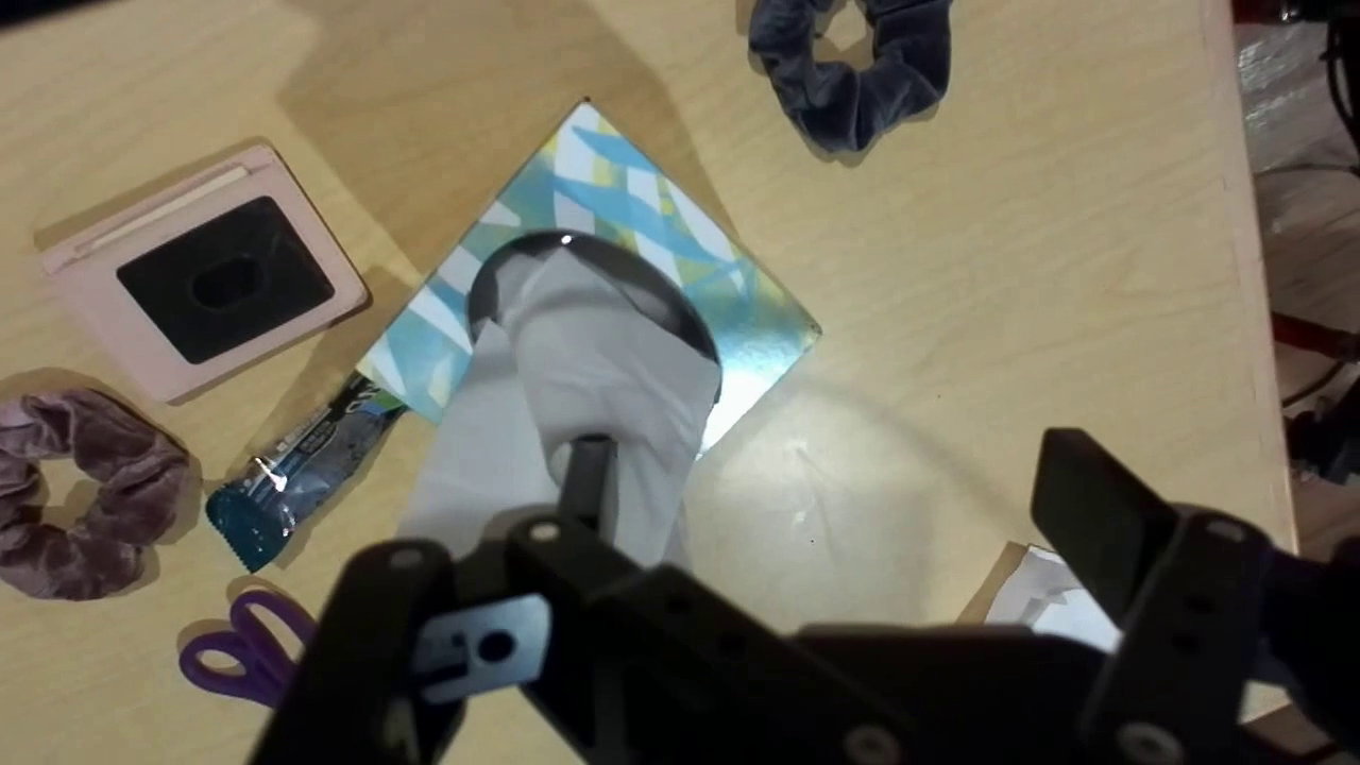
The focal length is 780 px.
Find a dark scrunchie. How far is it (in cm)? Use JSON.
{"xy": [843, 104], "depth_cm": 35.1}
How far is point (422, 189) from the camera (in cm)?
35.5
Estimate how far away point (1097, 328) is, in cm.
43.1
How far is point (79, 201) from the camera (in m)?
0.337
